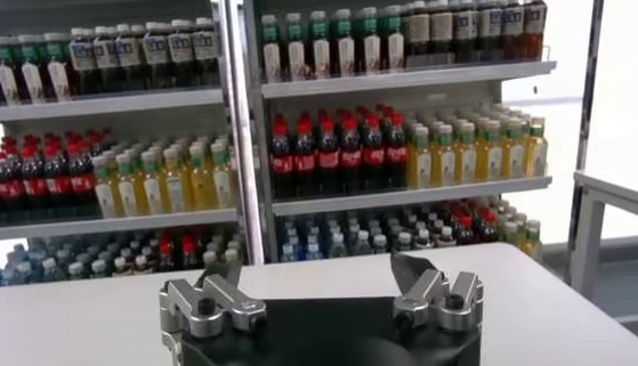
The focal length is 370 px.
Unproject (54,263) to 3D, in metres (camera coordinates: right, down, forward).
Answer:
(-0.860, 0.263, 1.180)

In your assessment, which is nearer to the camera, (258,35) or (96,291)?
(96,291)

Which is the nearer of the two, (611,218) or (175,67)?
(175,67)

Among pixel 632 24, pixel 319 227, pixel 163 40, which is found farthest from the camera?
pixel 632 24

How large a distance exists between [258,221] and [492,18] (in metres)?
0.923

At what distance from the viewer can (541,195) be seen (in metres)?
1.670

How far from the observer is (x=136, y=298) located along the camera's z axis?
1.847 feet

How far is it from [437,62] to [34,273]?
56.88 inches

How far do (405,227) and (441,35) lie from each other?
63.4 centimetres

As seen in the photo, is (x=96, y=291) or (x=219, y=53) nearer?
(x=96, y=291)

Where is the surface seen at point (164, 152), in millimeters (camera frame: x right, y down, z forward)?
(-472, -94, 1127)

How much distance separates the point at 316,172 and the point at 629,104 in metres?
1.608

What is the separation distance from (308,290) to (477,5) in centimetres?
103.4

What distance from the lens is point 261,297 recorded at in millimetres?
551

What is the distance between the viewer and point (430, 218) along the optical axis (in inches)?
52.82

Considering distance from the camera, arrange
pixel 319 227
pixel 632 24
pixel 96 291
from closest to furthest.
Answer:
pixel 96 291 < pixel 319 227 < pixel 632 24

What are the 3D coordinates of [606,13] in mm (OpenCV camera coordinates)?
(1246, -736, 1636)

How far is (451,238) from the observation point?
47.81 inches

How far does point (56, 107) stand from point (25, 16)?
542 mm

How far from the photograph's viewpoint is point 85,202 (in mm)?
1142

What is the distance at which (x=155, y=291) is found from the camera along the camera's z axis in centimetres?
58.1

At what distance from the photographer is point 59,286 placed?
609mm

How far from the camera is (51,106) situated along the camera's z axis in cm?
105.5
